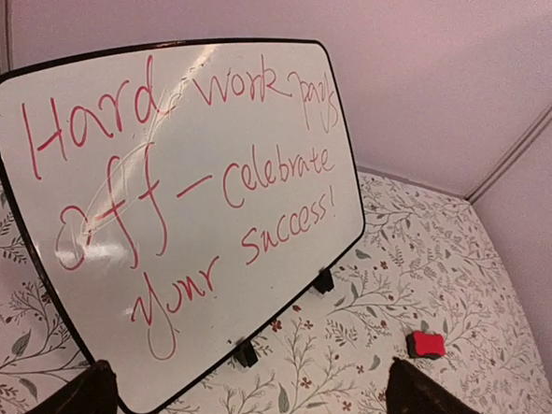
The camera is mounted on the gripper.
Input: If I push the red eraser from its left side, will it move away from the centre or toward the centre of the photo?
Output: Away from the centre
Input: If the camera pans steadily, which direction, right or left, keeps the whiteboard @ (179,177) in view the longest?
Output: Left
Input: After a pan to centre the whiteboard @ (179,177) that goes twice as far as needed, on which side of centre does the whiteboard @ (179,177) end up, left or right?
Output: Right
Input: Which half of a mirrored copy of this photo contains the red eraser, right or left?
Output: Left
